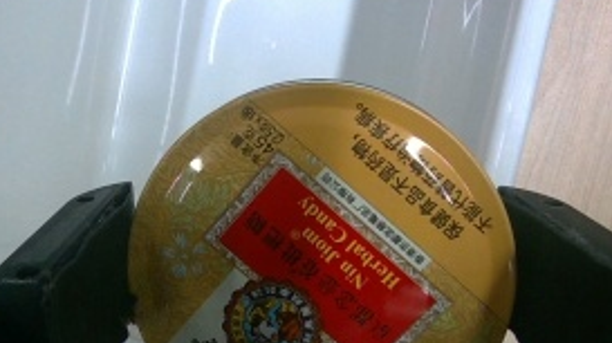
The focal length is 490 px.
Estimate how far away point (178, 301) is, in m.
0.088
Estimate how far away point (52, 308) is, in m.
0.066
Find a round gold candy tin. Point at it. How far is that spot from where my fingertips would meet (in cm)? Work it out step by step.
Where the fingertips would meet: pixel (310, 208), depth ≈ 11.2 cm
Round gold candy tin: pixel (321, 249), depth ≈ 8.3 cm
Forward = object depth - fingertip depth = 8.3 - 11.2 = -2.9 cm
Right of the fingertips ≈ 0.0 cm
Down from the fingertips ≈ 0.7 cm
Straight-line distance = sqrt(forward^2 + right^2 + down^2) = sqrt((-2.9)^2 + 0.0^2 + 0.7^2) = 3.0 cm
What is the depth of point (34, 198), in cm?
22.2
